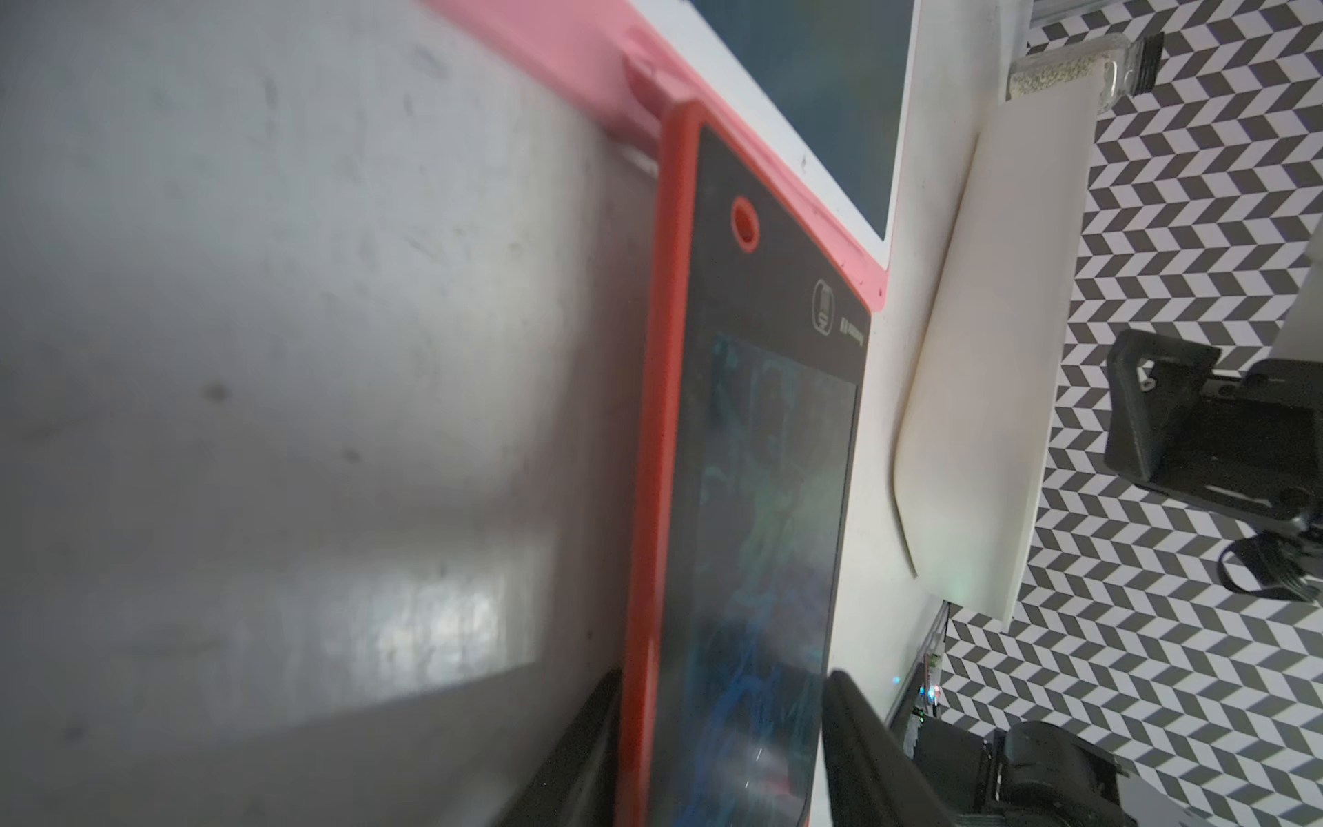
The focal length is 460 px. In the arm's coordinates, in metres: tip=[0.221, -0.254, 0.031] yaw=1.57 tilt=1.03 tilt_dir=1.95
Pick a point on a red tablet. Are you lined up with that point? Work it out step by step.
Red tablet: pixel (760, 317)
Spot straight below the gripper: (693, 699)
Error right in the picture ≈ 0.006 m
Error up in the picture ≈ 0.071 m
Picture right, in the arm's axes = (cos(yaw), sin(yaw)) = (cos(1.57), sin(1.57)) = (0.001, 1.000)
Picture up, in the arm's axes = (-sin(yaw), cos(yaw)) = (-1.000, 0.001)
Move = error right × picture right + error up × picture up = 0.006 × (0.001, 1.000) + 0.071 × (-1.000, 0.001) = (-0.071, 0.006) m
Goal = tip + move = (0.221, -0.254) + (-0.071, 0.006) = (0.150, -0.248) m
Length of the move = √((-0.071)² + 0.006²) = 0.071 m
Lined up (within 0.02 m)? 0.071 ≥ 0.02, so no
